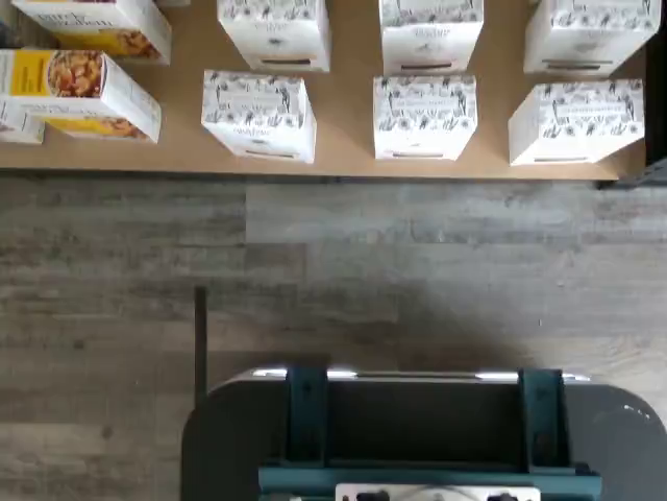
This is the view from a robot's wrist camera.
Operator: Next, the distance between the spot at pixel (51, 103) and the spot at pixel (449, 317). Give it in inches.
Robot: about 24.7 in
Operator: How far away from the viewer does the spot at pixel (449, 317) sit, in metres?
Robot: about 0.978 m
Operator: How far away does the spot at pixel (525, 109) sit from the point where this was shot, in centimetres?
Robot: about 79.6 cm
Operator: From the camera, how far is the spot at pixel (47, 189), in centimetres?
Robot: about 102.9 cm
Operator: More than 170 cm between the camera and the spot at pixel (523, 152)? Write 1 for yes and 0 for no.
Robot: 0
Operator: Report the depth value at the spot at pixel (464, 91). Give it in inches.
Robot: about 29.1 in
